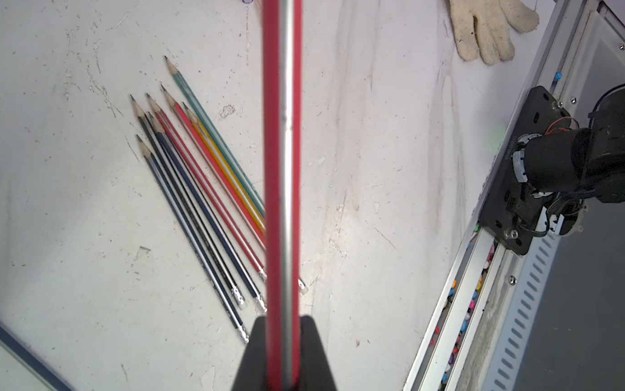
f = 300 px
How far apart, point to point, are the red pencil at pixel (282, 105) and the spot at (251, 181)?
a: 15.6 cm b: 33.1 cm c: 22.8 cm
c: 22.8 cm

What is the distance between the camera and the red pencil at pixel (282, 105)?
a: 4.8 cm b: 45.7 cm c: 10.2 cm d: 21.6 cm
a: 4.8 cm

How far does the spot at (248, 157) lie from the point of view of this shot?
a: 59.0 cm b: 12.3 cm c: 27.0 cm d: 5.6 cm
c: 27.0 cm

Under 30 cm from the camera, the spot at (462, 216)?
a: Yes b: No
b: No

depth from camera for the spot at (448, 188)
a: 24.9 cm b: 35.7 cm c: 51.2 cm d: 17.4 cm
b: 35.7 cm

